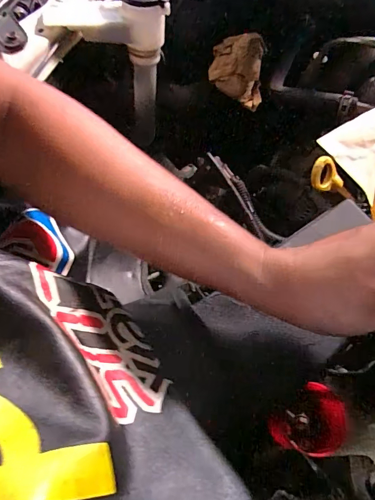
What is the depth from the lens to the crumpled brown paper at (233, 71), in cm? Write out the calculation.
Edges: (253, 32), (253, 111)
Actual span parallel to the image plane ≈ 11.0 cm
Apparent span = 111 - 32 = 79 px
Focal length ≈ 380 px
Depth = focal length × actual span / apparent span = 380 × 11.0 / 79 = 52.9 cm
